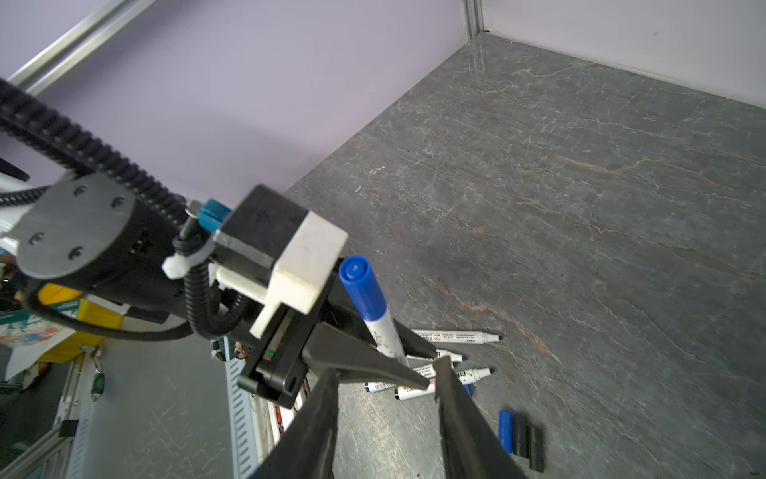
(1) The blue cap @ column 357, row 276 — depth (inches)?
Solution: 4.1 in
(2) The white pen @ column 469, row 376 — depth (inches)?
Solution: 12.5 in
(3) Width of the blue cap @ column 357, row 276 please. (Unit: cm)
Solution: 1.2 cm
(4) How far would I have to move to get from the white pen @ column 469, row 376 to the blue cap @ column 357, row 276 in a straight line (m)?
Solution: 0.280 m
